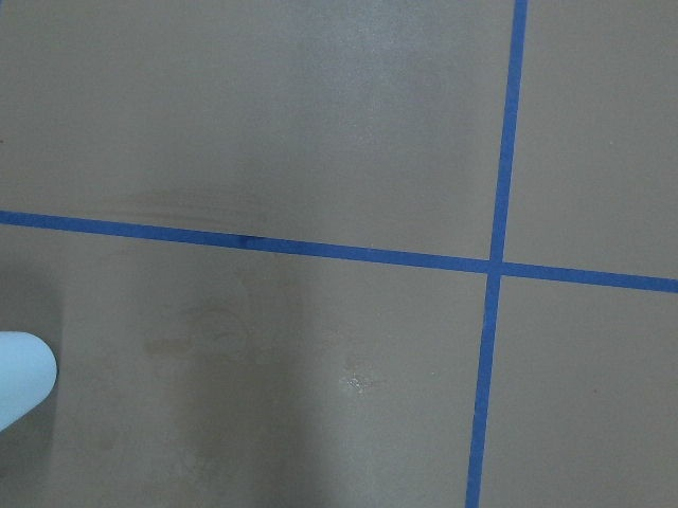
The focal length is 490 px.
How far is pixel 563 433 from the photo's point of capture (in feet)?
1.191

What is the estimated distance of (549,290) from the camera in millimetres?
364

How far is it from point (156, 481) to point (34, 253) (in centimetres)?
19.2

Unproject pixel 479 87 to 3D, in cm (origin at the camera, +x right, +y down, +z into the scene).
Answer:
(10.5, -12.4, 36.6)

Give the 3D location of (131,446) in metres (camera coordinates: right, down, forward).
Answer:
(-0.154, 0.144, 0.361)

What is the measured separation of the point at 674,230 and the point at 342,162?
0.254 m

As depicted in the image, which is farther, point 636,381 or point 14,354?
point 636,381

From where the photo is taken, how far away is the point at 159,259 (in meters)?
0.363

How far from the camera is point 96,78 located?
366 millimetres

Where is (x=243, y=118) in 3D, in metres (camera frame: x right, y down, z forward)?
(-0.072, -0.100, 0.365)

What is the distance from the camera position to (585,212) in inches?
14.38

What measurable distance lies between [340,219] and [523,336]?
6.36 inches

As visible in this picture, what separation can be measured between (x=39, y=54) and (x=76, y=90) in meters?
0.040

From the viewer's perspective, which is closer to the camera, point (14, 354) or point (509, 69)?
point (14, 354)

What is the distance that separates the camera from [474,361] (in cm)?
36.3

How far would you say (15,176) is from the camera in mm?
364

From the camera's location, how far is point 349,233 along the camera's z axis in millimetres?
364

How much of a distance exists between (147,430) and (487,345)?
0.853ft

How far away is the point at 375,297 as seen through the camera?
1.193 feet

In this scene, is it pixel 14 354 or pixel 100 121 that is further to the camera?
pixel 100 121

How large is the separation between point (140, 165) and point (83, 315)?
120 millimetres
